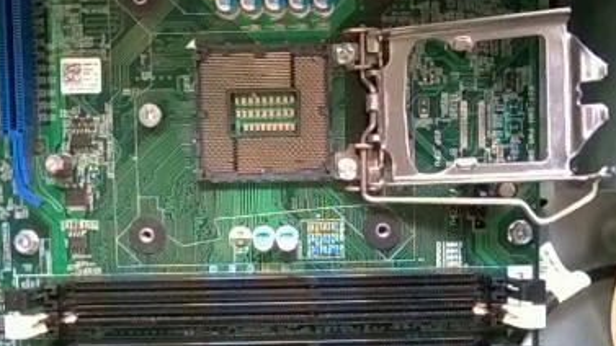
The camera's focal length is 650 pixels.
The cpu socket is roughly 0.040 meters across.
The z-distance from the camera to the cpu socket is 0.204 meters.
